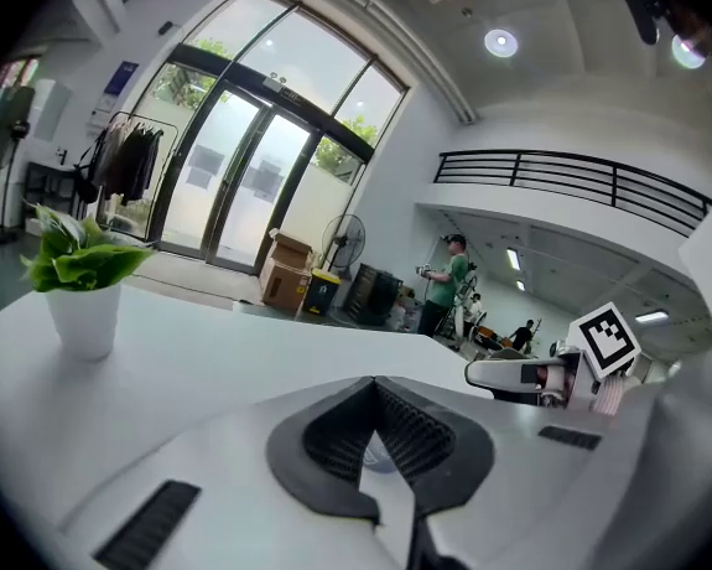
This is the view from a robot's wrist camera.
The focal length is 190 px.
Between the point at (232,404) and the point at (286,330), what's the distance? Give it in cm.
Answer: 22 centimeters.
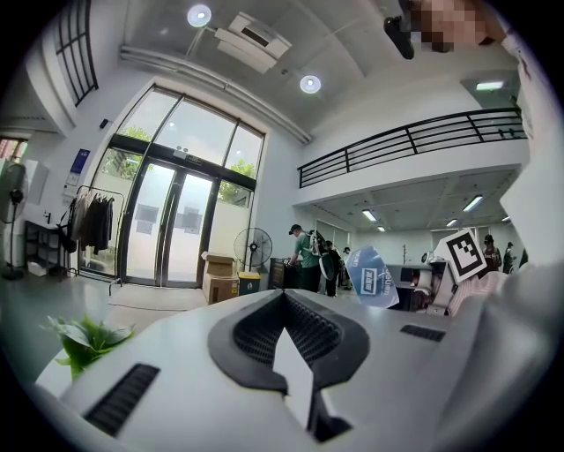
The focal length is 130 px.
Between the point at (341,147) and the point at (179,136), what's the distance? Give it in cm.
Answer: 382 centimeters.
